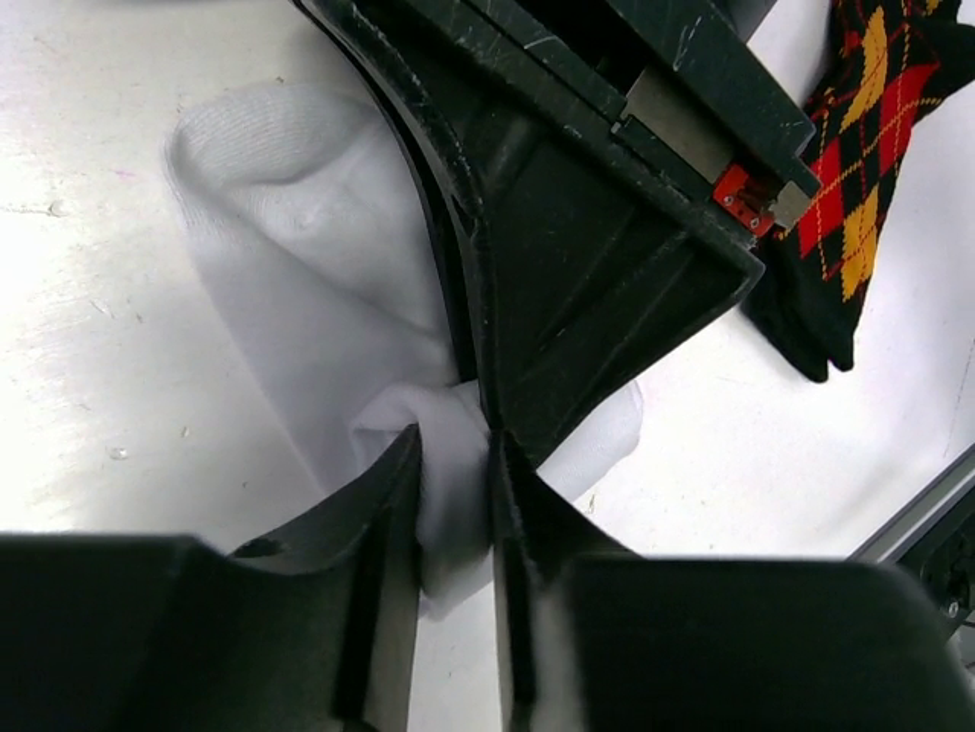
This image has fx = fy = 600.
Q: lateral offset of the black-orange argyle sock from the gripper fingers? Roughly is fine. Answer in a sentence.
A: The sideways correction needed to align the end effector with the black-orange argyle sock is 196 mm to the right.
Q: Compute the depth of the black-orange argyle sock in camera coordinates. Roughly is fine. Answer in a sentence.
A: The black-orange argyle sock sits 270 mm from the camera.
